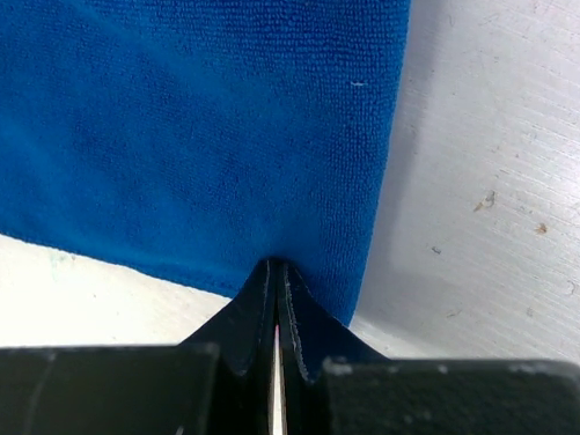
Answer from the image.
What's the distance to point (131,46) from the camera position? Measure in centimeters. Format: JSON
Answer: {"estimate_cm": 13.0}
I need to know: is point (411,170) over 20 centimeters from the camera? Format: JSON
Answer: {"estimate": false}
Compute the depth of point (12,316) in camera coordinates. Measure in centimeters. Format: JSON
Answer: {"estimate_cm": 24.7}
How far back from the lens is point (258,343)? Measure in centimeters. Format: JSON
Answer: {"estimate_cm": 8.2}
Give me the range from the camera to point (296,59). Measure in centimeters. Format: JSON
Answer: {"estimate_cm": 11.1}
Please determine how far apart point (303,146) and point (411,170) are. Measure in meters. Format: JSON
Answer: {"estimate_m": 0.030}
